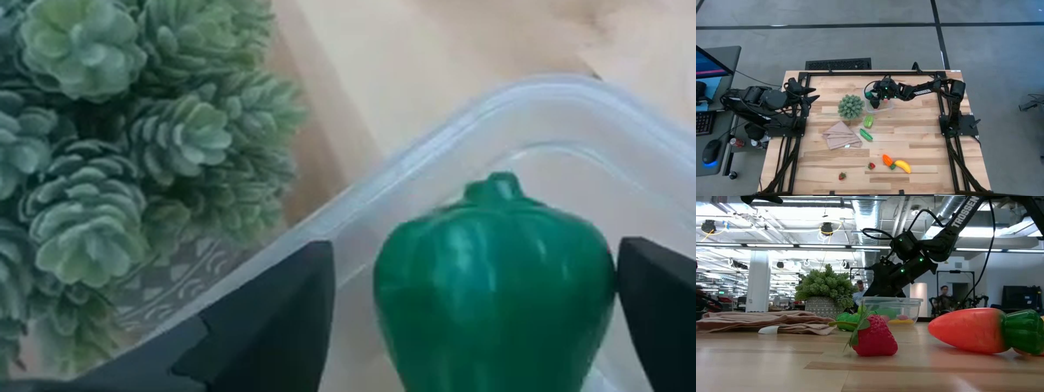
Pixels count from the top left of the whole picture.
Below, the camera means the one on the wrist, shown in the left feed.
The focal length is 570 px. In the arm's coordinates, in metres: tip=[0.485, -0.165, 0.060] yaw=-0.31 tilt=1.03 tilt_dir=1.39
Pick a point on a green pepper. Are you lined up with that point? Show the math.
Green pepper: at (493, 295)
Where the gripper would land if lowered straight down: (478, 258)
Gap right in the picture ≈ 0.003 m
Gap up in the picture ≈ -0.013 m
Picture right, in the arm's axes = (cos(yaw), sin(yaw)) = (cos(-0.31), sin(-0.31)) = (0.952, -0.305)
Picture up, in the arm's axes = (-sin(yaw), cos(yaw)) = (0.305, 0.952)
Move = gap right × picture right + gap up × picture up = 0.003 × (0.952, -0.305) + (-0.013) × (0.305, 0.952) = (-0.001, -0.013) m
Goal = tip + move = (0.485, -0.165) + (-0.001, -0.013) = (0.484, -0.178) m
Distance to move = √((-0.001)² + (-0.013)²) = 0.013 m
Lined up (within 0.02 m)? 0.013 < 0.02, so yes
